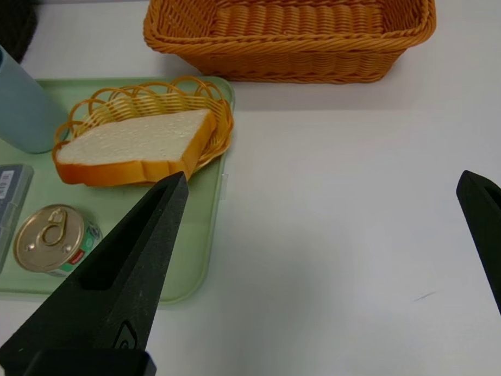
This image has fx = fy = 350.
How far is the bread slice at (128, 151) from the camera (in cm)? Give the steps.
True span ≈ 13.3 cm
Opposite edges: (54, 160), (207, 142)
Apparent span = √((207 − 54)² + (160 − 142)²) = 154 px
Depth = focal length × true span ÷ apparent span = 350 × 13.3 ÷ 154 = 30.2 cm
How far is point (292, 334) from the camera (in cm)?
30.2
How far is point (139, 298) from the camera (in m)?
0.08
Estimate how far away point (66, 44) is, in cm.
49.4
